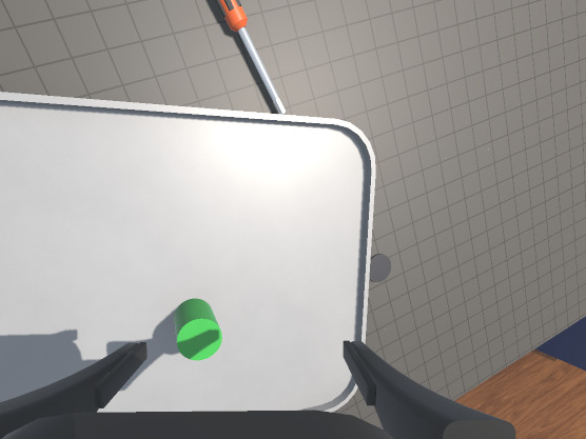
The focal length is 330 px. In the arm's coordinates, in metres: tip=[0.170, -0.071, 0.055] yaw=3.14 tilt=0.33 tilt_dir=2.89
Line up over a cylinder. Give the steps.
Cylinder: at (196, 330)
Where the gripper would land: (203, 269)
Offset right in the image ≈ -0.010 m
Offset up in the image ≈ -0.028 m
Image right, in the arm's axes = (cos(yaw), sin(yaw)) = (cos(3.14), sin(3.14)) = (-1.000, 0.002)
Image up, in the arm's axes = (-sin(yaw), cos(yaw)) = (-0.002, -1.000)
Move = offset right · image right + offset up · image up = -0.010 · (-1.000, 0.002) + (-0.028) · (-0.002, -1.000) = (0.010, 0.028) m
New position = tip + move = (0.170, -0.071) + (0.010, 0.028) = (0.180, -0.043) m
Distance to move = √(0.010² + 0.028²) = 0.030 m
Lined up before moving (within 0.02 m)? 0.030 ≥ 0.02, so no
